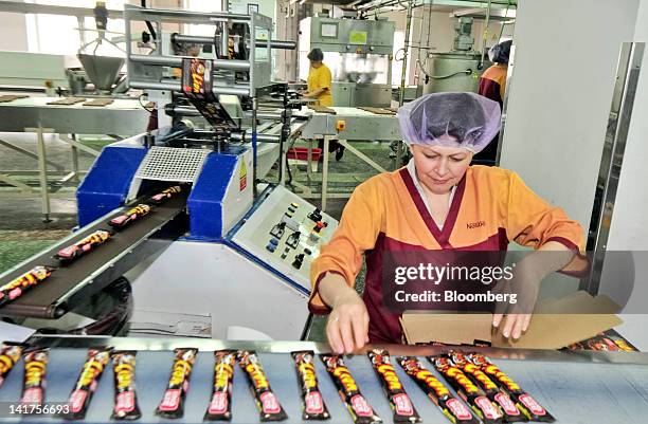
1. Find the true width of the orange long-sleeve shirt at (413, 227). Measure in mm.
514 millimetres.
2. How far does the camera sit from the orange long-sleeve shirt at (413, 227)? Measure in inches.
81.5 inches.
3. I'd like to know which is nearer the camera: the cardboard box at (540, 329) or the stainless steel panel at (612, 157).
The cardboard box.
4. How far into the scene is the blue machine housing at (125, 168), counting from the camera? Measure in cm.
265.0 centimetres.
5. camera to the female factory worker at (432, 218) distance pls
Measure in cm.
207.2 centimetres.
